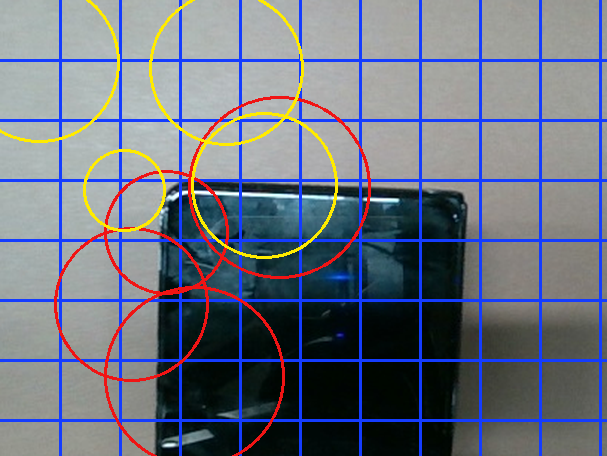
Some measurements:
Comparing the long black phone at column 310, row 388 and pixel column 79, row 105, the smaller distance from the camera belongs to the long black phone at column 310, row 388.
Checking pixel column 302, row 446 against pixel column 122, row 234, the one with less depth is pixel column 302, row 446.
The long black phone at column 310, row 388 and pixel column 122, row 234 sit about 78 mm from each other.
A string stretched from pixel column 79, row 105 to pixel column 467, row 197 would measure 115 mm.
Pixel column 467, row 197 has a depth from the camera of 166 mm.
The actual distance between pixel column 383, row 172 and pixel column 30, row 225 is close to 105 mm.
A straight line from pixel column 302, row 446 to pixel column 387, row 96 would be 99 mm long.
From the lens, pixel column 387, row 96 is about 167 mm away.
